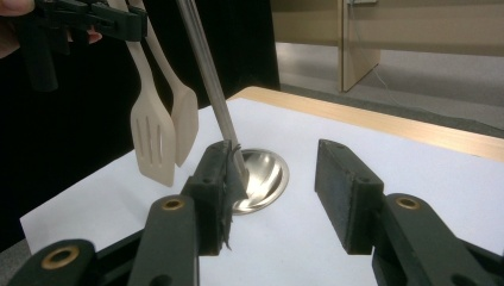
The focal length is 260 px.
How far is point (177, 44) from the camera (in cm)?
105.8
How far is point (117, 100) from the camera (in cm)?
96.3
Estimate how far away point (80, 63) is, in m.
0.841
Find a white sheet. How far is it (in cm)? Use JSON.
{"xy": [288, 253], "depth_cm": 30.8}
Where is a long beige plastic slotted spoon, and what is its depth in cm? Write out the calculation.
Pixel: (152, 129)
Edge pixels: (138, 42), (161, 182)
Size in the image = √((161 − 138)² + (182 − 42)²) = 142 px
True size ≈ 15.0 cm
Distance from the camera = focal length × true size ÷ size in the image = 260 × 15.0 ÷ 142 = 27.5 cm
